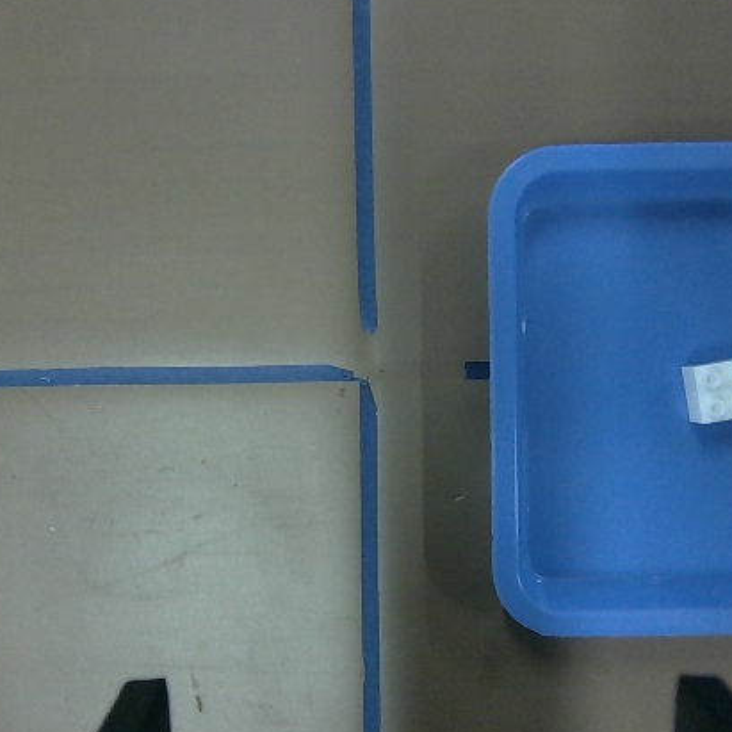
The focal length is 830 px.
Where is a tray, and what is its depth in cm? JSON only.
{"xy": [652, 260], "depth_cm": 47.2}
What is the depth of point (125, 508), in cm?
48.7
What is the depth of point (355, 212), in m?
0.477
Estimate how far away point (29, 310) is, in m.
0.483
